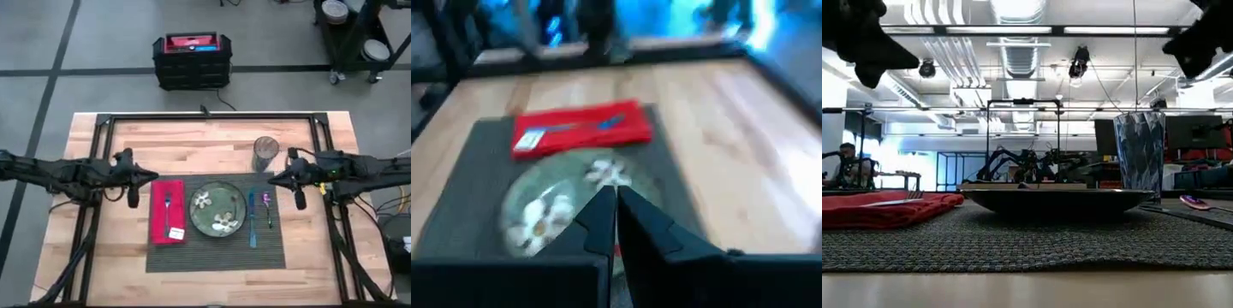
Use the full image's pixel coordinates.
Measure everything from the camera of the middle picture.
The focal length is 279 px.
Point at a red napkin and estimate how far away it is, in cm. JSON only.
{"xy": [583, 128], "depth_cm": 50.4}
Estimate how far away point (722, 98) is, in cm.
57.5
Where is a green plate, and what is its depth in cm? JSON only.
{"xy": [547, 210], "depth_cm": 37.8}
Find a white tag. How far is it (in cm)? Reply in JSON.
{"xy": [528, 140], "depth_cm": 48.7}
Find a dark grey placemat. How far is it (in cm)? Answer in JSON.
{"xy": [451, 185], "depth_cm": 43.9}
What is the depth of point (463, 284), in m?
0.034
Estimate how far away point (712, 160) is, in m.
0.438
